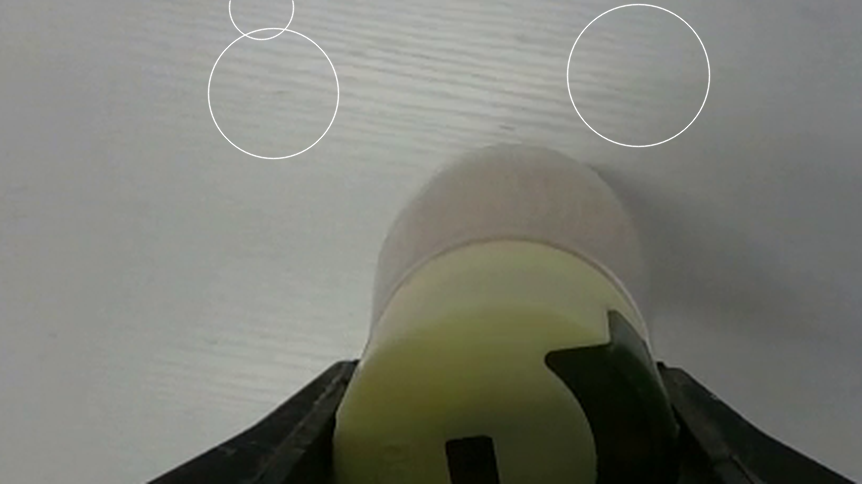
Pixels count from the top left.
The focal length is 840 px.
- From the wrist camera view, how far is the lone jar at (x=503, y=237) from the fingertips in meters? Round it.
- Approx. 0.03 m
